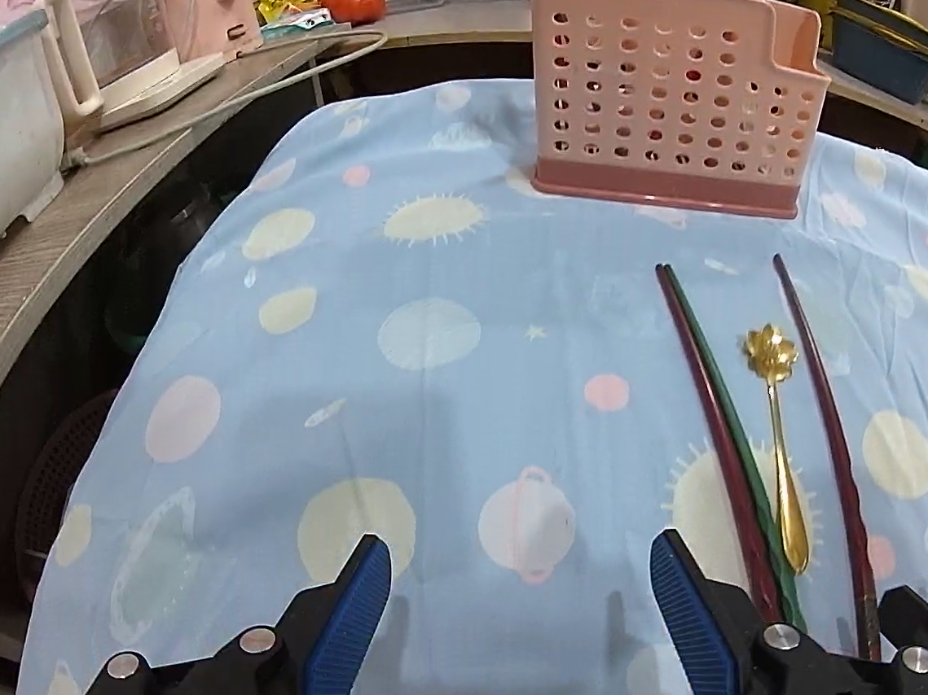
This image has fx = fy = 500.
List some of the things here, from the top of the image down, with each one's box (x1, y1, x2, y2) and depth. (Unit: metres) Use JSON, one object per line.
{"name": "dark red chopstick", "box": [773, 255, 881, 661], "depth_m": 0.151}
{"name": "green chopstick", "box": [665, 265, 807, 632], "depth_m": 0.157}
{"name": "dark red chopstick", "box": [656, 265, 781, 622], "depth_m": 0.156}
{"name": "gold flower spoon", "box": [744, 325, 810, 575], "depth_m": 0.210}

